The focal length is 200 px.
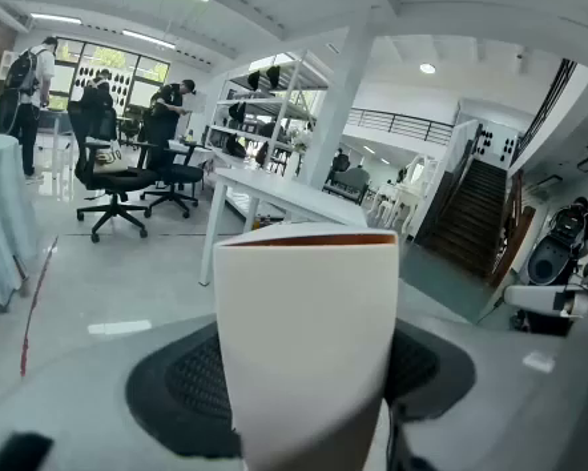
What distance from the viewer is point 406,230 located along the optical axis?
3.316m

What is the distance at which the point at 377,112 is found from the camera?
6747 mm

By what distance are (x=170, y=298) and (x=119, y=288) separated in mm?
318

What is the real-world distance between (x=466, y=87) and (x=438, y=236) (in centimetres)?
635.7

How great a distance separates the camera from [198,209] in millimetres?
2263

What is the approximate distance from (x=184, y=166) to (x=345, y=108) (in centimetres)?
190.4

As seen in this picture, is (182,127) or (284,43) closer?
(284,43)

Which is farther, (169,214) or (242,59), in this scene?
(242,59)

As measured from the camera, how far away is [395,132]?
6.467 meters

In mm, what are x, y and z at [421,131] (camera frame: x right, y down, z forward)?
(4580, -3655, 5876)

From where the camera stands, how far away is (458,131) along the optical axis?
243.4 cm

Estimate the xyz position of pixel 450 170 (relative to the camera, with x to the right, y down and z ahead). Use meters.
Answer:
(2.821, -1.100, 2.944)

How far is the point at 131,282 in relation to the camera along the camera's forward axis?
101.5 centimetres

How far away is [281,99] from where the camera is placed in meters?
1.703

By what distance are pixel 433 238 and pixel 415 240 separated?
347 mm

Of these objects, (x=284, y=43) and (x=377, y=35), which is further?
(x=284, y=43)

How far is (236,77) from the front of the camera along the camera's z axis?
2.406 metres

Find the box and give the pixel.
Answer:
(310, 355)
